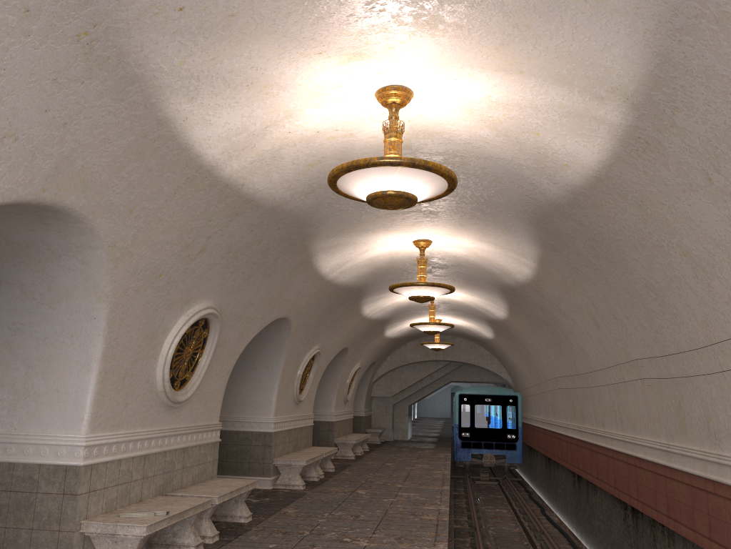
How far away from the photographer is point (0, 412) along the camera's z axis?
5.69 metres

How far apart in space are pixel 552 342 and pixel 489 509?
647 cm

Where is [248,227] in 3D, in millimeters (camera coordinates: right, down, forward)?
(-1257, -500, 6776)

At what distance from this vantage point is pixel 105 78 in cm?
380

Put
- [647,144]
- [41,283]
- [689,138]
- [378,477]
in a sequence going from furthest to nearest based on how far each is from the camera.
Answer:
[378,477] > [41,283] > [647,144] > [689,138]

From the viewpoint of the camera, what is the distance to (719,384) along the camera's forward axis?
5543 mm

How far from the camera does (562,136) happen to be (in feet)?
16.6

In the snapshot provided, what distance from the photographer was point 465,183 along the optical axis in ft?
22.8

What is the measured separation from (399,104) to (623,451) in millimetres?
6354

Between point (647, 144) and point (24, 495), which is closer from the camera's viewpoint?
point (647, 144)

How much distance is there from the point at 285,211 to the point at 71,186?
290cm

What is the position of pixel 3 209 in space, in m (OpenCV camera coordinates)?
(-2.56, -0.46, 4.47)

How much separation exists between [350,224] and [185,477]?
3731 mm

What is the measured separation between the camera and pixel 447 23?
13.3ft

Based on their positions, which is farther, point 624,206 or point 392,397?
point 392,397

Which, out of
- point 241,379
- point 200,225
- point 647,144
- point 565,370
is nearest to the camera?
point 647,144

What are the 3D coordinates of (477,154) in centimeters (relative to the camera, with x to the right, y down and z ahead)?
(108, -115, 606)

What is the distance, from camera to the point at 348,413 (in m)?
19.3

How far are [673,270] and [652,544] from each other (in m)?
4.34

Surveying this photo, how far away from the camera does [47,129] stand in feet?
12.5

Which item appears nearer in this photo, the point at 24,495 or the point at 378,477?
the point at 24,495

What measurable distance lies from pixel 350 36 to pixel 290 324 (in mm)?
6989

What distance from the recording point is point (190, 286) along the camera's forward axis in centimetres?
668
